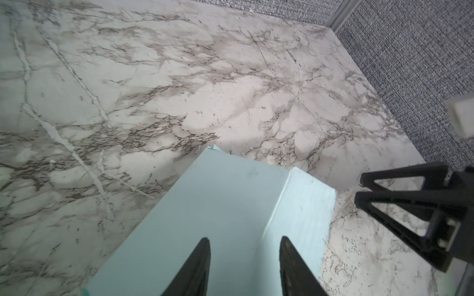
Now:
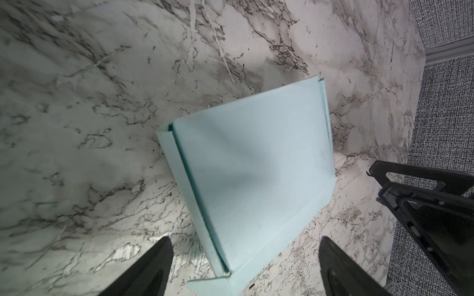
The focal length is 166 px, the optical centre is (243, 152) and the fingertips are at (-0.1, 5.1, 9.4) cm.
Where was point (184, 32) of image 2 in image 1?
[96, 201]
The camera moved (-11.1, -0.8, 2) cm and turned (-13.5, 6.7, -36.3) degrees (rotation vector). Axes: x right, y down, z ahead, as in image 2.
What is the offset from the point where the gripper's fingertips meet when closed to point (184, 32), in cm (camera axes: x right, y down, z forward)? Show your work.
Match in image 1: (96, 201)
Lens distortion: small
With the camera's turn undone = (96, 201) rotated by (13.5, -6.7, 36.3) degrees = (65, 50)
Shift in x = 65 - 184 = -119 px
Pixels from centre = 65 - 243 = -178 px
Depth = (focal length · move right - pixels from centre · move ahead) / shift = (166 · (-11.1) - (-178) · 2) / (-119) = (-1842.6 - (-356)) / (-119) = -1486.6 / (-119) = 12.5 cm
Right of the camera ≈ -4.5 cm
Down from the camera ≈ -8.5 cm
From the fingertips = (right, down, depth) - fingertips = (-4.5, -8.5, 12.5) - (-0.1, 5.1, 9.4) = (-4.4, -13.6, 3.1) cm
If I closed now, would that point be between the fingertips? no
